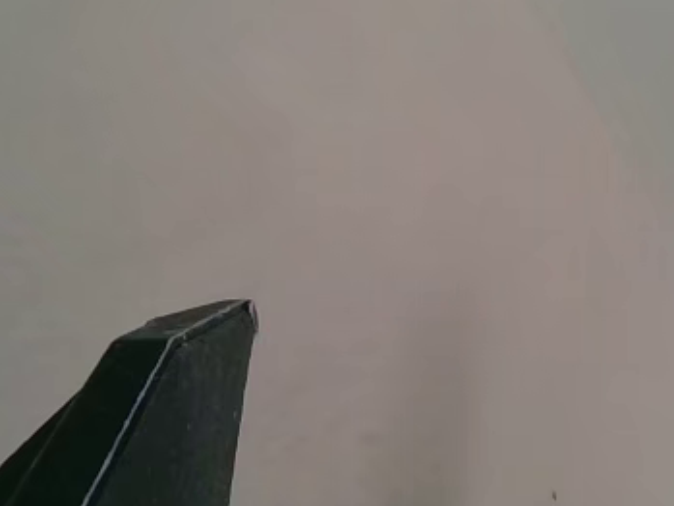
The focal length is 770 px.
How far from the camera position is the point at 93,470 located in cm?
6.4

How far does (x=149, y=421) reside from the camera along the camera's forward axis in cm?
7.1

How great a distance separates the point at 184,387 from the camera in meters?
0.08

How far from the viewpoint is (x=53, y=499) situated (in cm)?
6.2
